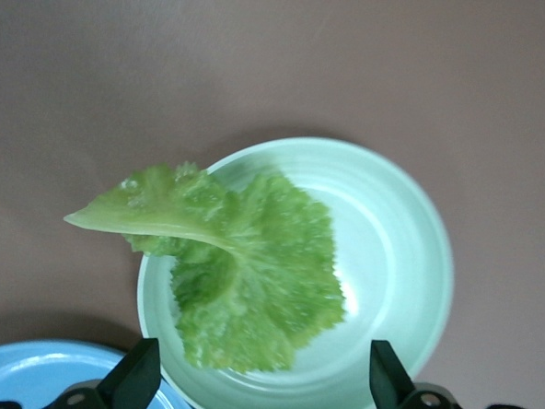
* **in-hand camera vertical offset from the gripper axis to the blue plate near <31, 372>:** Down by 4 centimeters
* **L/R offset from the fingertips to the blue plate near <31, 372>:** Left by 15 centimeters
* **finger-to-lettuce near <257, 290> gap:** 6 centimeters
